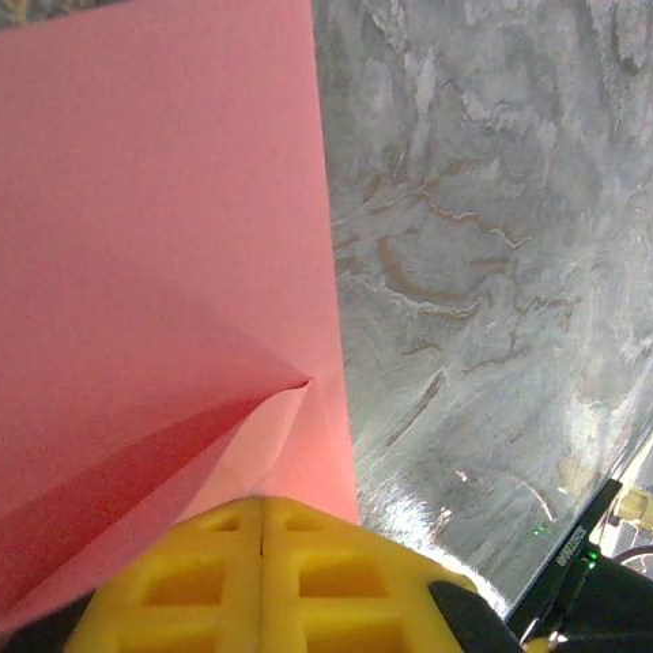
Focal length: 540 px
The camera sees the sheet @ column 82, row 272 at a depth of 5.6 cm.
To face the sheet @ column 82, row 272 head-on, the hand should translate 1.9 cm to the left and 5.2 cm up.
